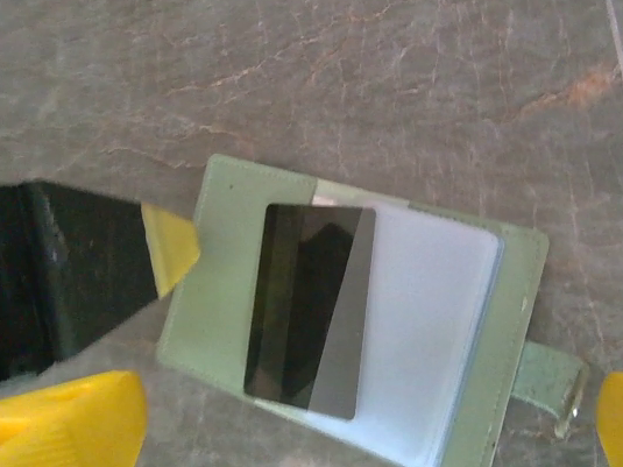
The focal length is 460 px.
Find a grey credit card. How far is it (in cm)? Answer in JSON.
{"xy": [317, 247], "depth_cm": 19.6}
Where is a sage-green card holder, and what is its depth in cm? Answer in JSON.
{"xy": [204, 344], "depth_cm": 21.8}
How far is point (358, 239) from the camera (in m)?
0.19
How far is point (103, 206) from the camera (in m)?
0.16
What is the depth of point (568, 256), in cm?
17.4
